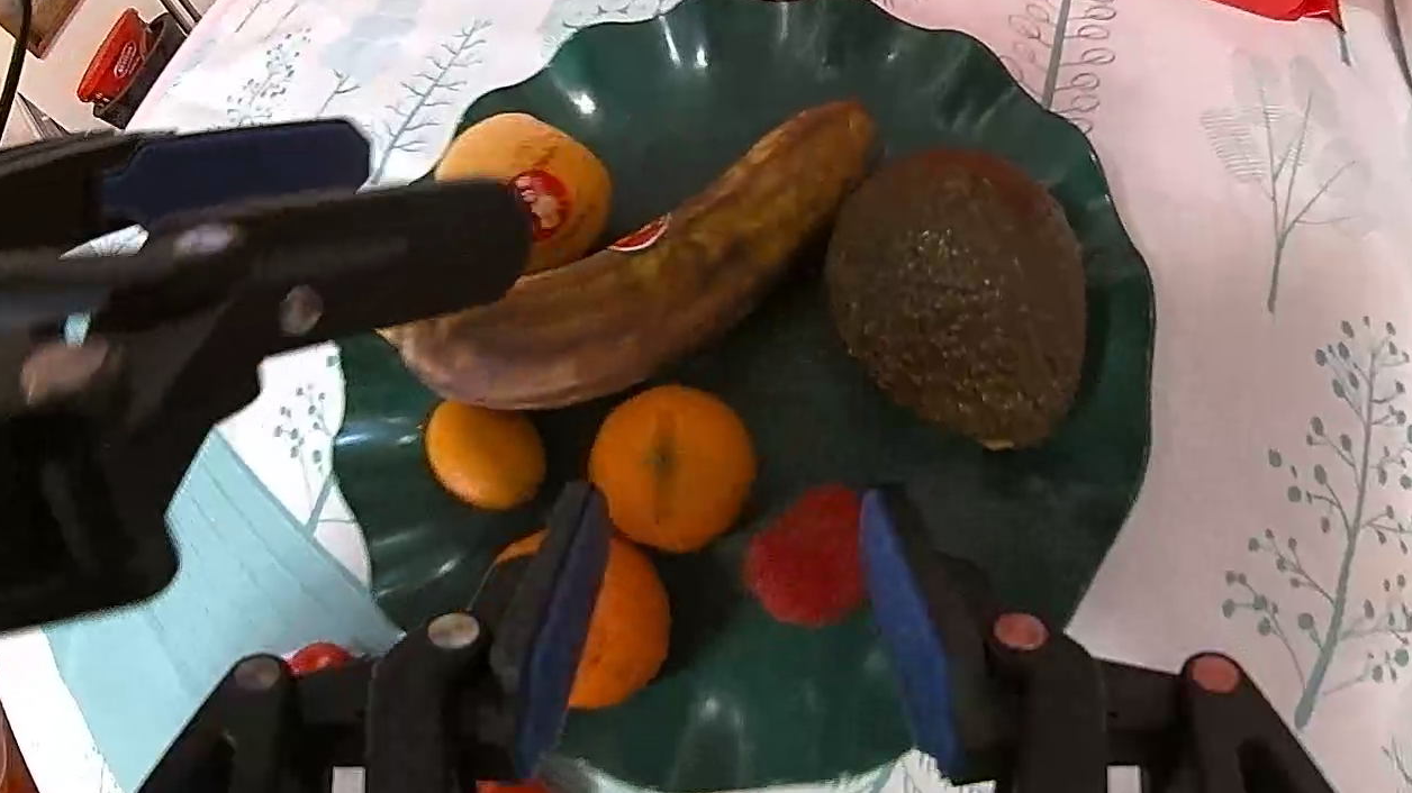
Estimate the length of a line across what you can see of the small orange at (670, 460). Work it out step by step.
Physical size ~ 3.8 cm
Endpoints: (637, 396), (712, 538)
Size in pixels = sqrt((712 - 637)**2 + (538 - 396)**2) = 161 px
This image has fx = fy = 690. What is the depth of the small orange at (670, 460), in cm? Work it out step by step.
Depth = focal length * physical size / size in pixels = 690 * 3.8 / 161 = 16.3 cm
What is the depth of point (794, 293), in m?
0.194
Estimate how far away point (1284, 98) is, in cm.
18.8
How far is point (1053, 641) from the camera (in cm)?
7.3
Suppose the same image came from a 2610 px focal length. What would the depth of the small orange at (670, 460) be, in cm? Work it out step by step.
Depth = focal length * physical size / size in pixels = 2610 * 3.8 / 161 = 61.6 cm
